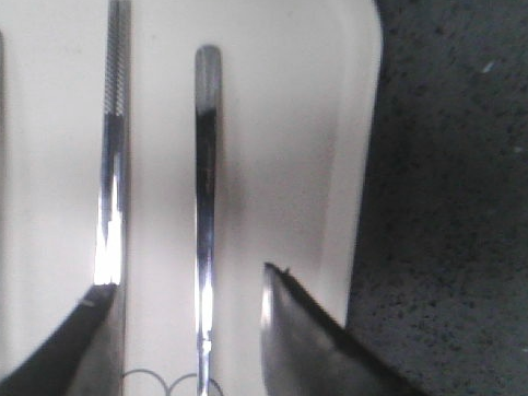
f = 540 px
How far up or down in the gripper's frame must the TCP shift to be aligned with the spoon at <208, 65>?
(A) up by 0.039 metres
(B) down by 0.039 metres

(A) up by 0.039 metres

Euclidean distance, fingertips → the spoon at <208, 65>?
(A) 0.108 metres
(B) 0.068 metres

(A) 0.108 metres

